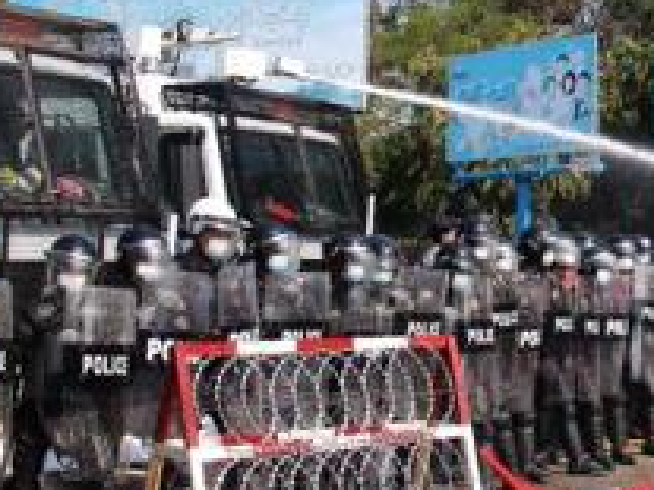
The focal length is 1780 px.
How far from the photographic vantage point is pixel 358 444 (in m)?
7.14

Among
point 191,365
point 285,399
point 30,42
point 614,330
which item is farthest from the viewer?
point 614,330

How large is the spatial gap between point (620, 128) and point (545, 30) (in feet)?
28.2

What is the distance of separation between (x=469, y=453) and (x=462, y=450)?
15cm

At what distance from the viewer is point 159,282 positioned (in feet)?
31.9

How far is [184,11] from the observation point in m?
34.6

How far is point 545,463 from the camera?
1416cm

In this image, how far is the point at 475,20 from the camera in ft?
157

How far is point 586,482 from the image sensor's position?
43.5 feet

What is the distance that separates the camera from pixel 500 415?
1241cm

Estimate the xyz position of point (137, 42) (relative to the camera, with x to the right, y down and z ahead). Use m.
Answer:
(-1.56, -1.69, 15.29)

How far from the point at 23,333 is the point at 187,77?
20.6ft

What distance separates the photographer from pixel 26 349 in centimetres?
946

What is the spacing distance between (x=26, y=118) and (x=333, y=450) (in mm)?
4870

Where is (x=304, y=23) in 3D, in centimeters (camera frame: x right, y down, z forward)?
(-37, -386, 3146)

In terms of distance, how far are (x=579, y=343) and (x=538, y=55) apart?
16.4 metres

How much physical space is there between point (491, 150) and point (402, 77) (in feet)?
44.2

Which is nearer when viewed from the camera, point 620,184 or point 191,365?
point 191,365

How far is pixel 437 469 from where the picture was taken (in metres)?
8.29

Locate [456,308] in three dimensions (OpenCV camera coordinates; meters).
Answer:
(0.87, 0.43, 12.03)

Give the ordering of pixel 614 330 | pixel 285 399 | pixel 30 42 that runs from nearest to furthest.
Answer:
pixel 285 399 < pixel 30 42 < pixel 614 330

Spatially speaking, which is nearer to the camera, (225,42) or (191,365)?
(191,365)
